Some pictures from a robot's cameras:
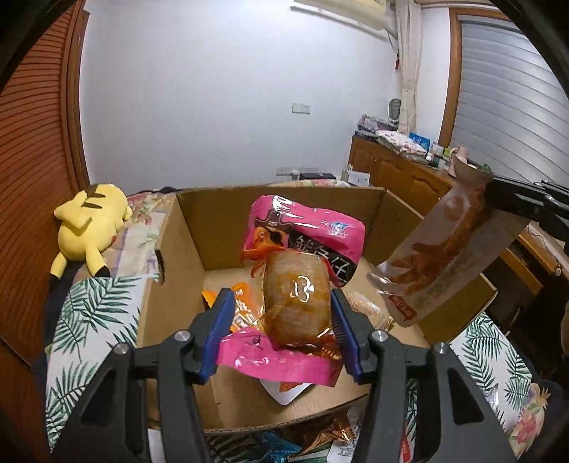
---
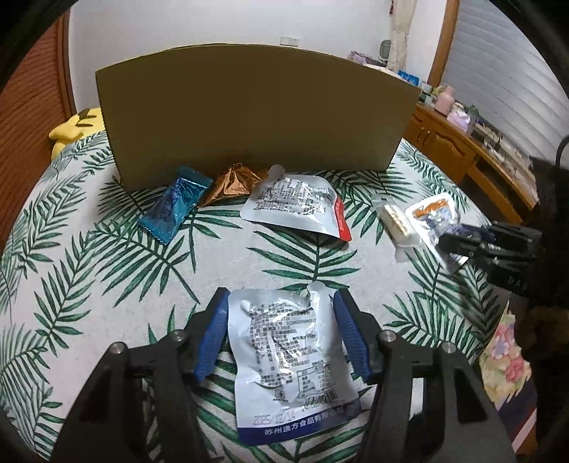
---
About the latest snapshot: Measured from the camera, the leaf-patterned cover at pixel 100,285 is 11.1 cm away.
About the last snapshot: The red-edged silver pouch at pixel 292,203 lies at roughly 16.5 cm from the camera.
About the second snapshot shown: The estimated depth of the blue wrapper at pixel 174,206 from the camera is 15.2 cm.
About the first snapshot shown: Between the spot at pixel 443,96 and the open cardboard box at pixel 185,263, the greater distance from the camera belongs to the spot at pixel 443,96.
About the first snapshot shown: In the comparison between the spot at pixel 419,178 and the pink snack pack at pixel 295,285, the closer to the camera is the pink snack pack at pixel 295,285.
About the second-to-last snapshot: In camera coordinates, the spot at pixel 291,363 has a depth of 8.2 cm.
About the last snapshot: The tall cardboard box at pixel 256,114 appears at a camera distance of 15.5 cm.
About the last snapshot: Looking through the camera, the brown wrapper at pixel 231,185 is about 17.6 cm away.
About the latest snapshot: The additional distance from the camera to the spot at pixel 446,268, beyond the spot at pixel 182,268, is 3.3 cm.
